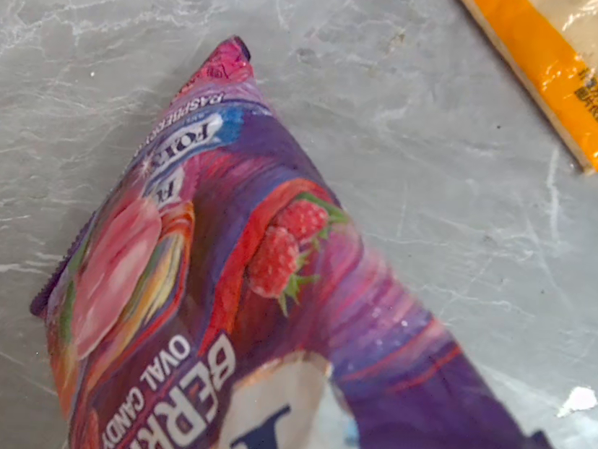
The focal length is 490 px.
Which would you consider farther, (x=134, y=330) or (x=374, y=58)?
(x=374, y=58)

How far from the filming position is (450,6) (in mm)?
210

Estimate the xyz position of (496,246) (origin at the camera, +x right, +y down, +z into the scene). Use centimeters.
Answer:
(7.0, 0.8, 19.1)

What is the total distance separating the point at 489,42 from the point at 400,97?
3.9 cm

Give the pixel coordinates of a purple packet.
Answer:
[266,296]

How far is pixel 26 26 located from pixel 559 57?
0.23 m

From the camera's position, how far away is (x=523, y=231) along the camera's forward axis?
19.2 centimetres

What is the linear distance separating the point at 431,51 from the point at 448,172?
0.05m

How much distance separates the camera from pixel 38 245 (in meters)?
0.20

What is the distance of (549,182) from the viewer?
0.20 metres

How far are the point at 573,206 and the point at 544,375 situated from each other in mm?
57

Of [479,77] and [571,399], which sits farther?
[479,77]

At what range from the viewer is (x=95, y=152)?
20.6 cm

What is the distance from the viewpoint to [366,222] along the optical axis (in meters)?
0.20

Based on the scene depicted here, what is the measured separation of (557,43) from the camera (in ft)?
0.62

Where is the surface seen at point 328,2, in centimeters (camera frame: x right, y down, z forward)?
(1.0, -8.8, 21.3)

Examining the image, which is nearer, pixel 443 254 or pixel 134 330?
pixel 134 330

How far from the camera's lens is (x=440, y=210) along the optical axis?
0.639 ft
